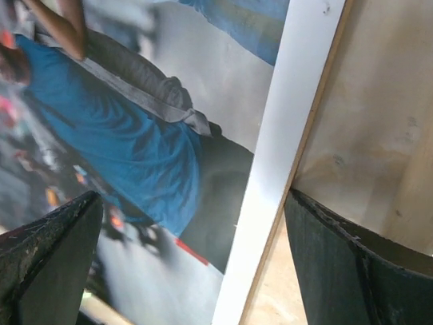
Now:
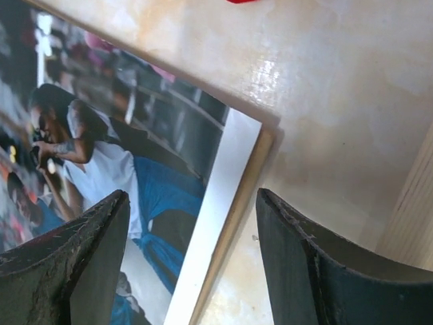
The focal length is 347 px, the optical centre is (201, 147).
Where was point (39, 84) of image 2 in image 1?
out of view
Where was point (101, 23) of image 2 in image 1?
out of view
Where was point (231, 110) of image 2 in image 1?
out of view
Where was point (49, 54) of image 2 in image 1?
out of view
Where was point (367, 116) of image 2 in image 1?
out of view
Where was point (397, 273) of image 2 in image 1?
on the gripper
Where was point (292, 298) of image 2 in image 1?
on the gripper
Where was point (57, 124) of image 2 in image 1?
out of view
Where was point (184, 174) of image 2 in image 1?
out of view
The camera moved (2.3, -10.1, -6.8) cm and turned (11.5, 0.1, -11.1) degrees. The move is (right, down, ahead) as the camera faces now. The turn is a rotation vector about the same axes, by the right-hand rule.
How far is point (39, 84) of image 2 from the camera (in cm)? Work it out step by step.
In image 1: out of view, so can't triangulate
Depth by eye ≈ 25.6 cm
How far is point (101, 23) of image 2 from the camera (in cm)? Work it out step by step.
In image 1: out of view, so can't triangulate
Depth by eye ≈ 20.1 cm
